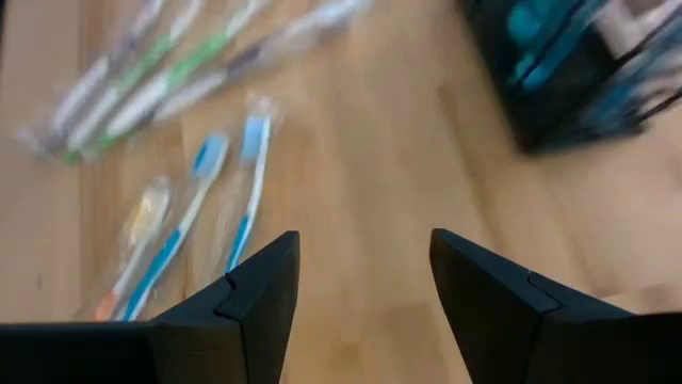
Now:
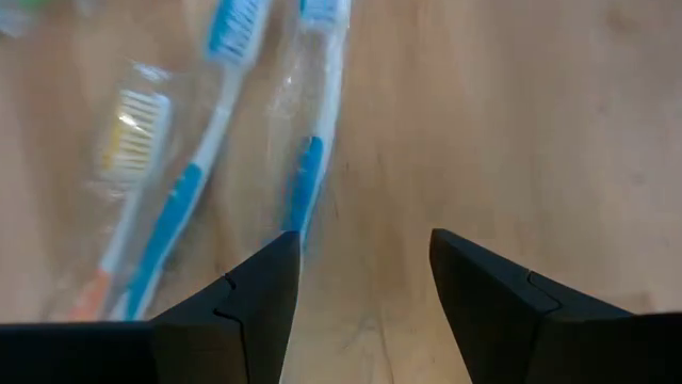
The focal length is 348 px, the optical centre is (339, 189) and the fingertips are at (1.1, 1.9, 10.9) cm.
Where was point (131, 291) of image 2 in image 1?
[129, 304]
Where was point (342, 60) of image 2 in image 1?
[263, 174]
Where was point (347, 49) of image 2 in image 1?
[266, 169]
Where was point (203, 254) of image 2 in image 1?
[175, 284]
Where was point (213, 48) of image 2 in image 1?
[196, 168]
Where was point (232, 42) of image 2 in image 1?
[206, 165]
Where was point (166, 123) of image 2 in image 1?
[165, 208]
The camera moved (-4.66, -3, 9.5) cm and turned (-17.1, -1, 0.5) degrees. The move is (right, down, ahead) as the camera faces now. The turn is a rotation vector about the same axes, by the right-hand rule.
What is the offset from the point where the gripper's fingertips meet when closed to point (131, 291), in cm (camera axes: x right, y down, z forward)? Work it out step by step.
In image 1: (129, 304)
Lens distortion: small
Corrected for the turn = (129, 304) rotated by (17.1, 1, -0.5) degrees = (148, 197)
Parallax in y = 197 - 291 = -94 px
Pixels from centre = 197 - 189 = 8 px
Depth = (focal length × move down - pixels from centre × move ahead) / parallax = (348 × (-3) - 8 × 9.5) / (-94) = (-1044 - 76) / (-94) = -1120 / (-94) = 11.9 cm
Right of the camera = (x - centre x) × depth / focal length = (131 - 339) × 11.9 / 348 = -7.1 cm
Down from the camera = (y - centre y) × depth / focal length = (291 - 189) × 11.9 / 348 = 3.5 cm
Offset = (right, down, depth) - fingertips = (-7.1, 3.5, 11.9) - (1.1, 1.9, 10.9) = (-8.2, 1.6, 1.0) cm
If I closed now, would that point be between the fingertips? no
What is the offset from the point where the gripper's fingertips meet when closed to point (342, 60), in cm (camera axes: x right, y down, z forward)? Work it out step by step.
In image 1: (263, 174)
Lens distortion: small
Corrected for the turn = (263, 174) rotated by (17.1, 1, -0.5) degrees = (264, 66)
Parallax in x = 264 - 342 = -78 px
Pixels from centre = 264 - 339 = -75 px
Depth = (focal length × move right - pixels from centre × move ahead) / parallax = (348 × (-4.66) - (-75) × 9.5) / (-78) = (-1621.68 - (-712.5)) / (-78) = -909.18 / (-78) = 11.7 cm
Right of the camera = (x - centre x) × depth / focal length = (342 - 339) × 11.7 / 348 = 0.1 cm
Down from the camera = (y - centre y) × depth / focal length = (60 - 189) × 11.7 / 348 = -4.3 cm
Offset = (right, down, depth) - fingertips = (0.1, -4.3, 11.7) - (1.1, 1.9, 10.9) = (-1.0, -6.2, 0.8) cm
If I closed now, would that point be between the fingertips? no
